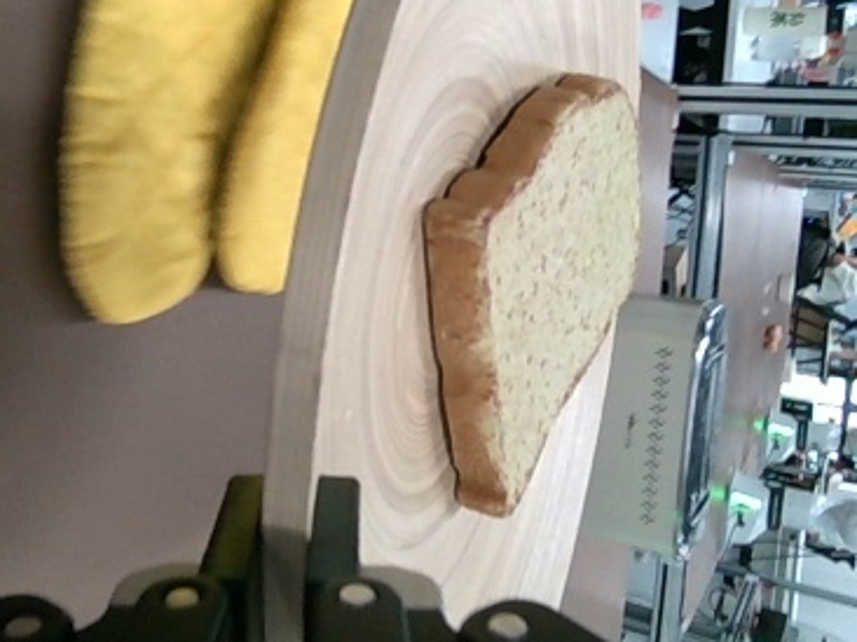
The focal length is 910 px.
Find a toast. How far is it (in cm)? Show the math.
Position in the image: (537, 284)
Edge pixels: (530, 92), (530, 479)
Span in pixels = 479 - 92 = 387 px
Actual span ~ 10.3 cm
Depth = focal length * actual span / span in pixels = 910 * 10.3 / 387 = 24.2 cm
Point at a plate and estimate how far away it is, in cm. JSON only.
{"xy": [457, 69], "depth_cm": 20.3}
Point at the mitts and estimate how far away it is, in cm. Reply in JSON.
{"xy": [190, 97], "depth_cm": 43.5}
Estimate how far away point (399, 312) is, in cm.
19.9
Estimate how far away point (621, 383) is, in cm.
87.2
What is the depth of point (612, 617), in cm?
143.9
